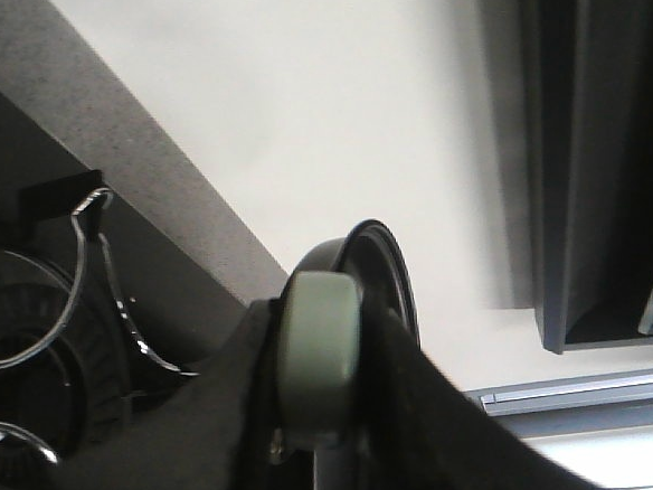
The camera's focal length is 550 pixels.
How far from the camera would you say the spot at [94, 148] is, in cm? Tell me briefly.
Roughly 38.5 cm from the viewpoint.

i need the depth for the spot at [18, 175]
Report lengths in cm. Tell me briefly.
That's 30.8 cm.

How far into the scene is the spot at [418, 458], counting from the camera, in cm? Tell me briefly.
Roughly 7.2 cm.

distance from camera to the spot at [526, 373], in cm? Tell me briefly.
About 111.2 cm.

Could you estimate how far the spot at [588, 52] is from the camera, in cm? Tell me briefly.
Somewhere near 34.0 cm.

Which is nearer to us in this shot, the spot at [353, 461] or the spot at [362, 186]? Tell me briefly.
Should be the spot at [353, 461].

